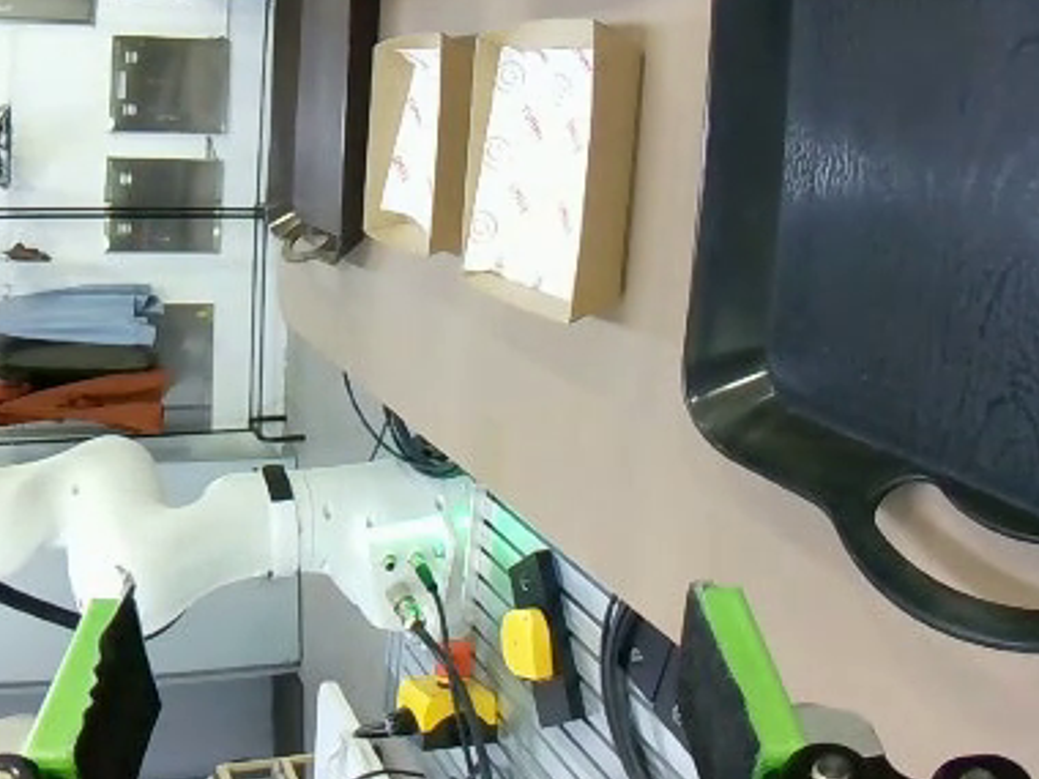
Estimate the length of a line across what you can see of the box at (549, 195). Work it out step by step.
Physical size ≈ 14.9 cm
Edges: (541, 314), (561, 19)
Size in pixels = √((561 − 541)² + (314 − 19)²) = 296 px
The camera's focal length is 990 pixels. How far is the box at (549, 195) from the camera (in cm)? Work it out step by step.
Distance = focal length × physical size / size in pixels = 990 × 14.9 / 296 = 49.8 cm
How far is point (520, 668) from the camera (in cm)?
80.8
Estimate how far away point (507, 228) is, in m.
0.533
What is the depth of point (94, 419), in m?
4.113
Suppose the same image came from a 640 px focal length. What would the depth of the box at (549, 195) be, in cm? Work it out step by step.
Distance = focal length × physical size / size in pixels = 640 × 14.9 / 296 = 32.2 cm
